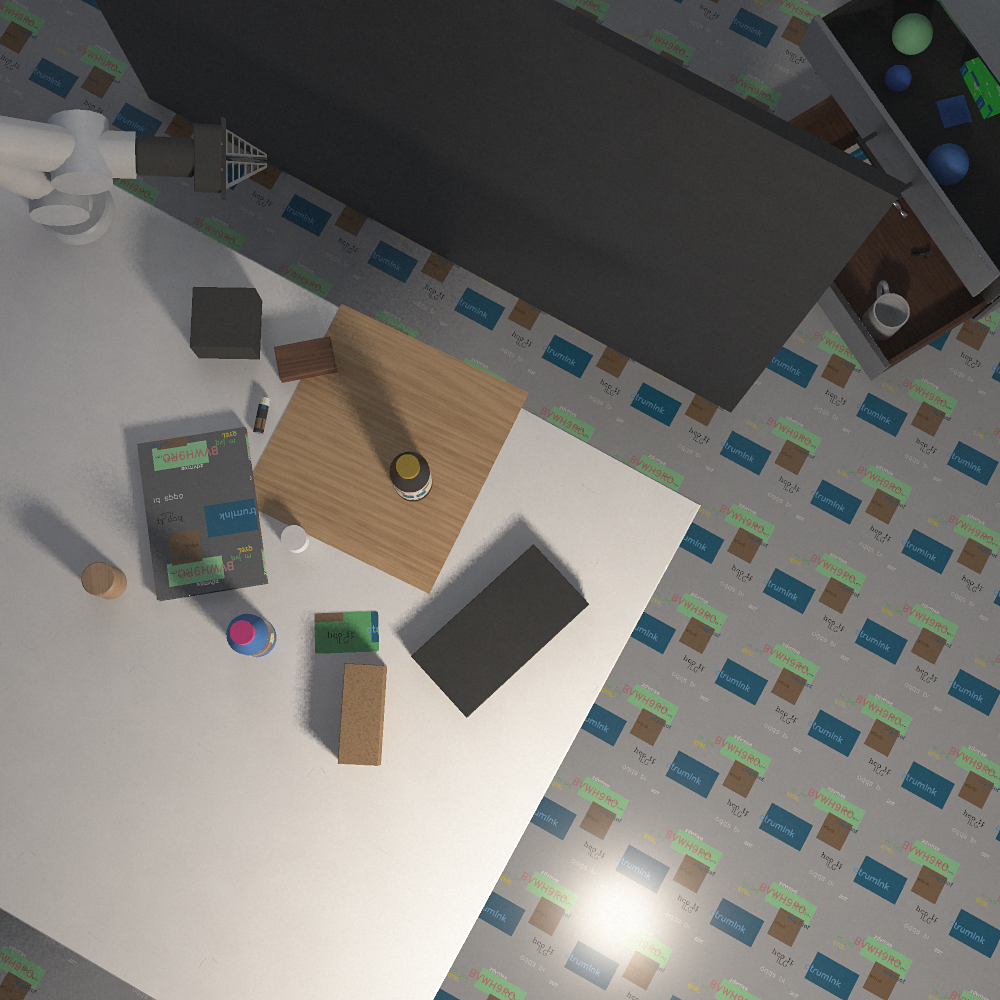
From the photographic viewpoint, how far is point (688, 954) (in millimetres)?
2600

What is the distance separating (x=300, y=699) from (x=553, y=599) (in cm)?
36.3

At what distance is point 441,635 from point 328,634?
15.6 cm

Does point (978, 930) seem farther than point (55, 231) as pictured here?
Yes

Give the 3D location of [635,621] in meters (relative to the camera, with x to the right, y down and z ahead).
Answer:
(0.183, 0.164, 1.905)

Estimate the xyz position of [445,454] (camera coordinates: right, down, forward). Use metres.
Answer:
(-0.075, -0.062, 1.938)

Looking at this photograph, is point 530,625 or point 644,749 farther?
point 644,749

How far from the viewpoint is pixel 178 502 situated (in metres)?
1.911

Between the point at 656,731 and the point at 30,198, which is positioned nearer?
the point at 30,198

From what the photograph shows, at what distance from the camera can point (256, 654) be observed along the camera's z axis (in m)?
1.843

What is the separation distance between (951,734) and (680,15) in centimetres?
152.7

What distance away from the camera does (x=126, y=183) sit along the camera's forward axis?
9.262 feet

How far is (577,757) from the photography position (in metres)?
2.654

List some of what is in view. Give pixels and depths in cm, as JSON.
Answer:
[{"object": "battery", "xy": [261, 415], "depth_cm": 193.1}, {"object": "bottle", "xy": [411, 476], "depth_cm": 180.0}]

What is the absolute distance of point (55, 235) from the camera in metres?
1.952

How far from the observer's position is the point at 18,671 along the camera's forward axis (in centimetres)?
189.0

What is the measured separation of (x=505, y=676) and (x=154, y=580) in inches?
19.20

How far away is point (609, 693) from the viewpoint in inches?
105.22
